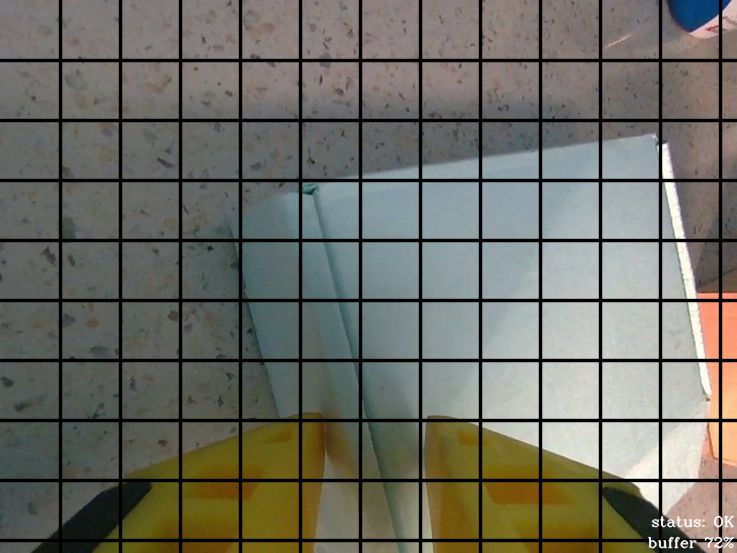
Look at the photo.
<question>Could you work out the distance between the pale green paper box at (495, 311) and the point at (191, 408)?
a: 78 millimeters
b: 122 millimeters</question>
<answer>a</answer>
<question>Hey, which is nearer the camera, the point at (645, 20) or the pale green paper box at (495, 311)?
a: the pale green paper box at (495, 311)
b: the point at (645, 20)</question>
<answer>a</answer>
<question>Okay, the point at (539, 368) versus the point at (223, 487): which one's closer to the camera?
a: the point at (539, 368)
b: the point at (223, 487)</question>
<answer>b</answer>
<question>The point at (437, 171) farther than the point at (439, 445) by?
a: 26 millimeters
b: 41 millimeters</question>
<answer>a</answer>
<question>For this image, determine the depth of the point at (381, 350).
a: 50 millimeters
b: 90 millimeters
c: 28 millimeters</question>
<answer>b</answer>
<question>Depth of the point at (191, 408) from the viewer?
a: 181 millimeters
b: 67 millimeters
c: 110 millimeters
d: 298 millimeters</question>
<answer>c</answer>
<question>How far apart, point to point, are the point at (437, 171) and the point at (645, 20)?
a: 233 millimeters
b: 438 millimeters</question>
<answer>a</answer>
